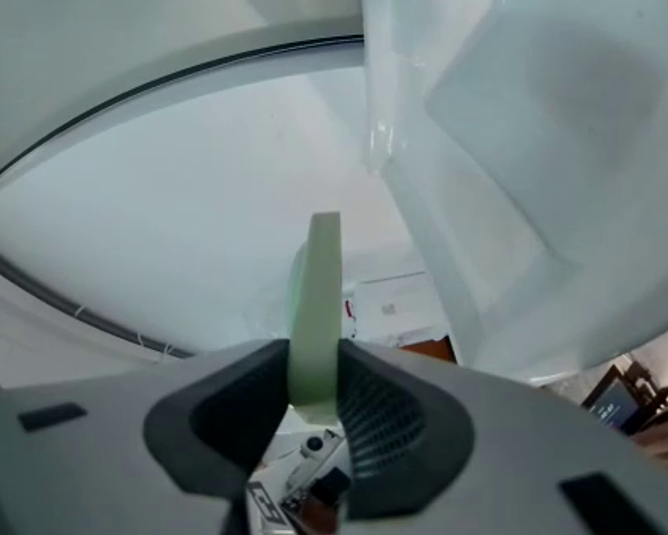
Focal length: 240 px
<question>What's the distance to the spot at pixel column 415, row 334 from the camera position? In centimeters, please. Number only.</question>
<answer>119.8</answer>
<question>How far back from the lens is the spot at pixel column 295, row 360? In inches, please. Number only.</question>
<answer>4.4</answer>
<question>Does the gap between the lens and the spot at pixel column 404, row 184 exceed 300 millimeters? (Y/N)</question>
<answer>Y</answer>
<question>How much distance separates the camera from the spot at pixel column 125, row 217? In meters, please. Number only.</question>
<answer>0.585</answer>
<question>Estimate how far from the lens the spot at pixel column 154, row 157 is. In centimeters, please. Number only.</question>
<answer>43.1</answer>
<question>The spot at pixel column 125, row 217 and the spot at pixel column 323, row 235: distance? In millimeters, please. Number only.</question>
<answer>796</answer>
